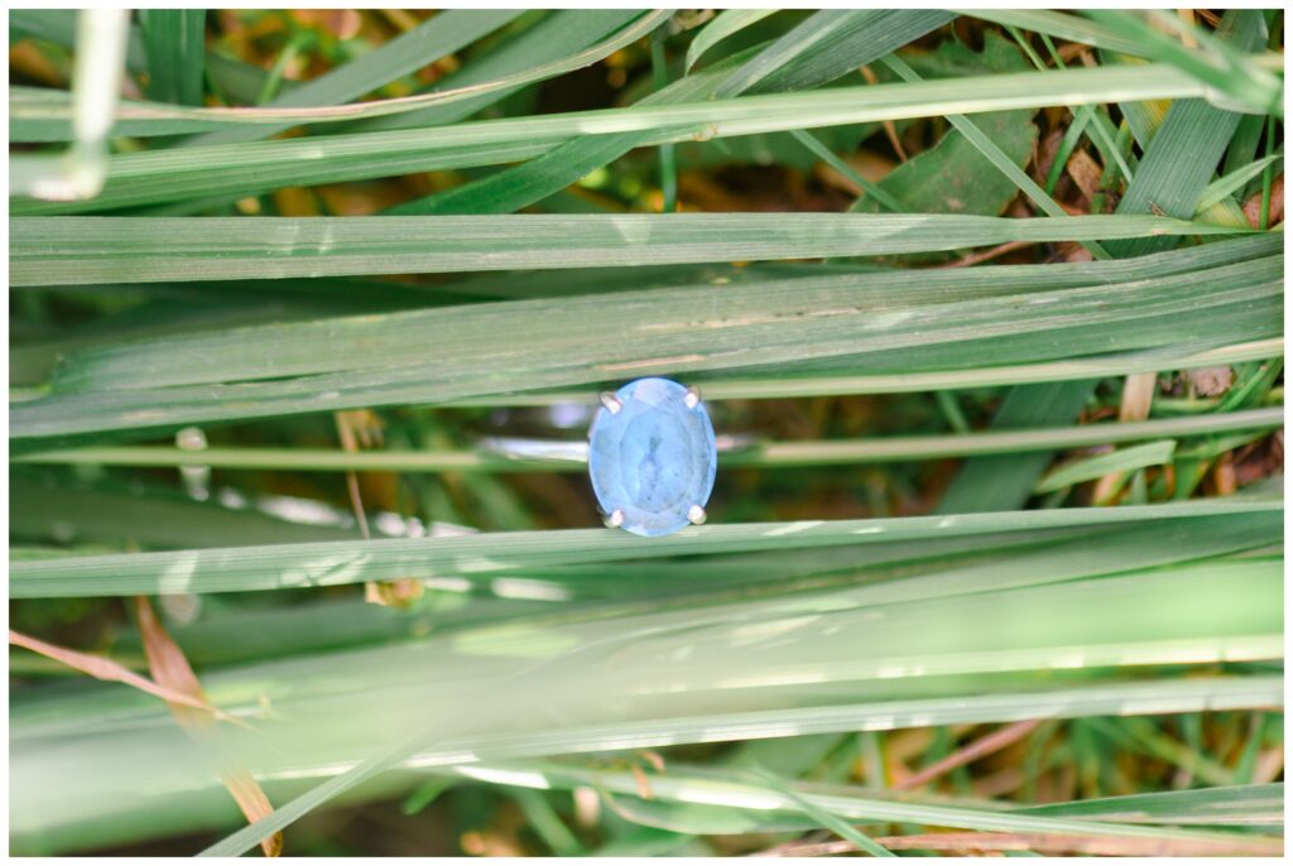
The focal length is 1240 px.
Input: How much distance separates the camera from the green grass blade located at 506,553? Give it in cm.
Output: 8.2
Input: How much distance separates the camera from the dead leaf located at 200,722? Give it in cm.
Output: 9.2
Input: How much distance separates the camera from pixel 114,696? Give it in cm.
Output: 9.3
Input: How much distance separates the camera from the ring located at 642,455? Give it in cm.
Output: 8.4
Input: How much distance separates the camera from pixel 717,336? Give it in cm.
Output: 8.5
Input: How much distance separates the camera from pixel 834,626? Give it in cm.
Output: 8.8
